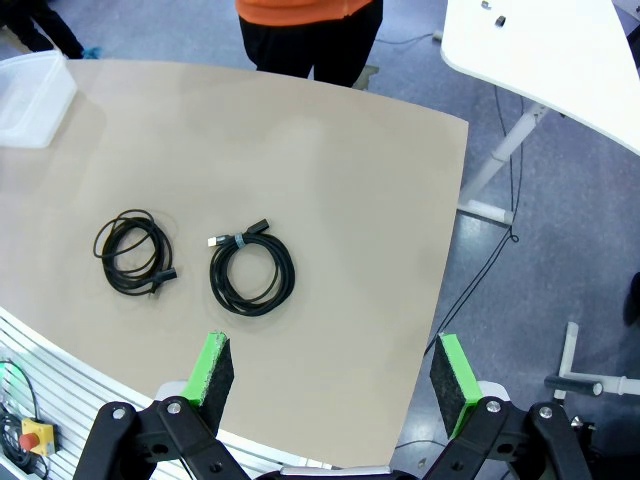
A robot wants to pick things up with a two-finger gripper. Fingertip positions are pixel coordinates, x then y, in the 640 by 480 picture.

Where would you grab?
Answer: [[262, 259], [282, 235]]

